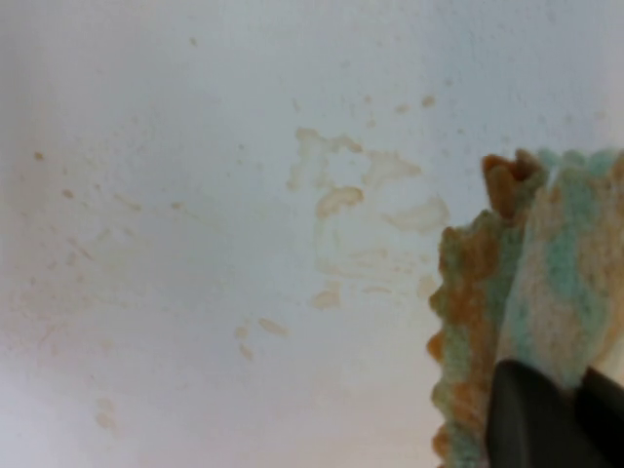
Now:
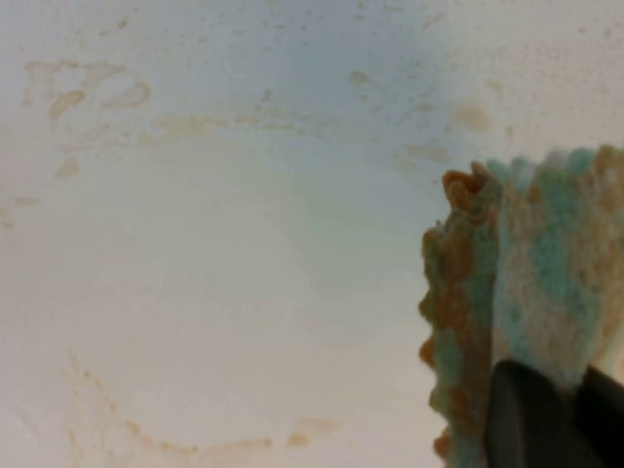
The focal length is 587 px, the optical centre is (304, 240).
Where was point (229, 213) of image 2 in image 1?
hidden
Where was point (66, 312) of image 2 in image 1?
out of view
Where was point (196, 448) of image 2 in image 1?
out of view
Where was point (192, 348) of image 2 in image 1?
out of view
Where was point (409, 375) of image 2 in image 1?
out of view
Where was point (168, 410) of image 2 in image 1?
out of view
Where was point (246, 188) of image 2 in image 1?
hidden
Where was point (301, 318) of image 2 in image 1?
out of view
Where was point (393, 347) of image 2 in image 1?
out of view
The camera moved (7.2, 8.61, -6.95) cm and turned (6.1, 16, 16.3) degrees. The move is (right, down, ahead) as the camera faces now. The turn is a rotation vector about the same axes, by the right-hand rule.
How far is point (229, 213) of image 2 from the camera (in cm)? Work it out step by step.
Match in image 1: hidden, so can't triangulate
Depth by eye ≈ 27.4 cm
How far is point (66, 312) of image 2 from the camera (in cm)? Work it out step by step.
Match in image 1: out of view, so can't triangulate
Depth by eye ≈ 25.9 cm
